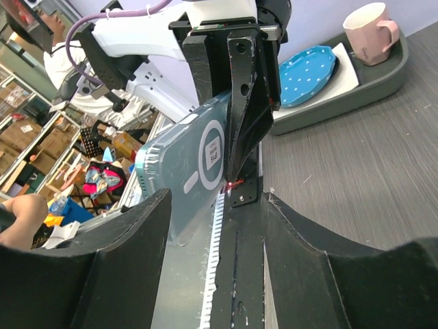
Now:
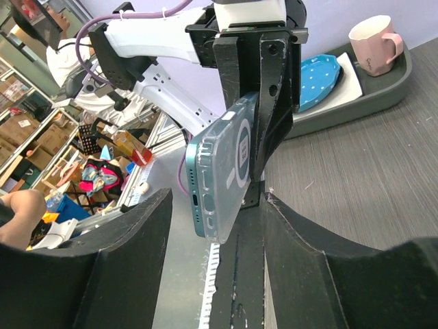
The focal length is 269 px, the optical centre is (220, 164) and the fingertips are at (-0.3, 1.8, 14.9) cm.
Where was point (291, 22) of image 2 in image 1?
[270, 16]
